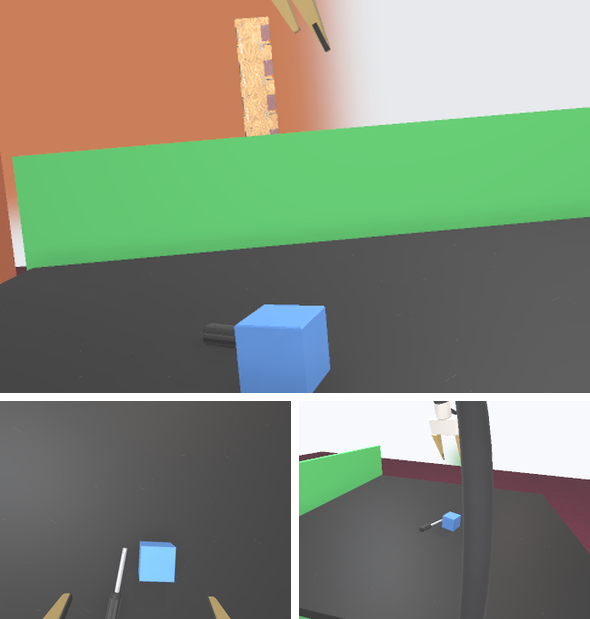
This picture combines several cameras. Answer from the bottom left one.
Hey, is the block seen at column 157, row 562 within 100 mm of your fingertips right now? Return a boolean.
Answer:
False
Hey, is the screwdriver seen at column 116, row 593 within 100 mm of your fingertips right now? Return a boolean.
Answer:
False
